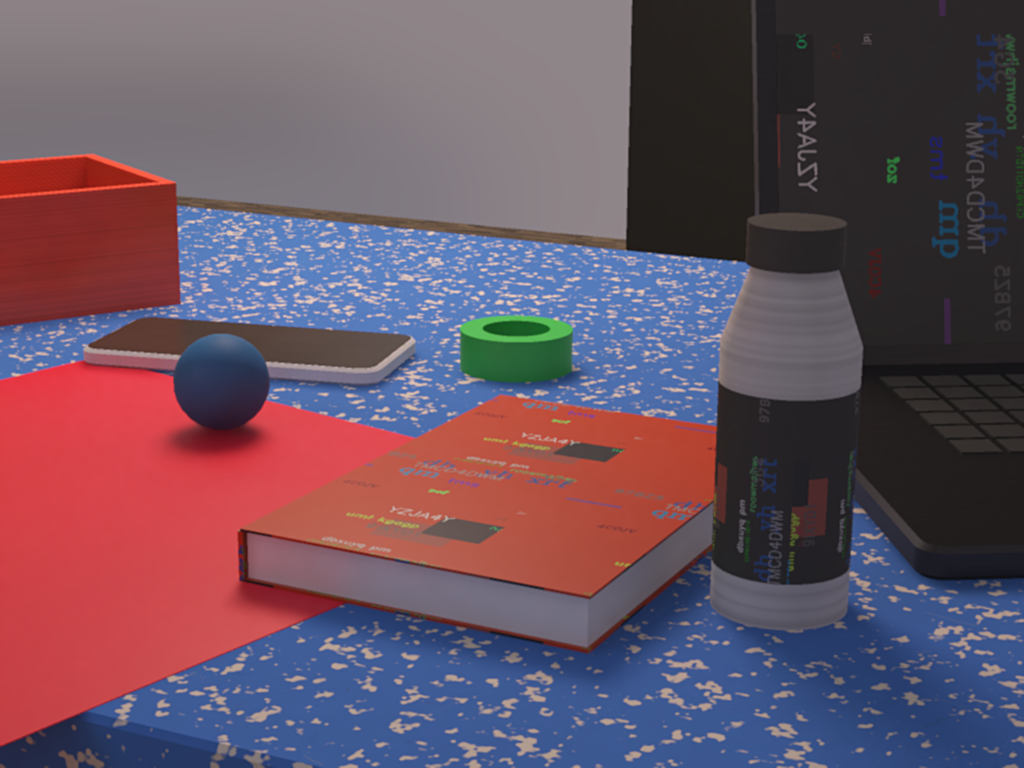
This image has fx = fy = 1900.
**Question:** I need to know which of the ball @ (221, 381) and the phone @ (274, 342) is farther from the camera.
**Answer:** phone

**Question:** From where the camera sits, does the surface at (106, 268) lie nearer than the surface at (927, 504)? (yes/no)
**Answer:** no

**Question:** The surface at (899, 333) and the book @ (504, 523): which one is nearer to the camera?
**Answer:** book @ (504, 523)

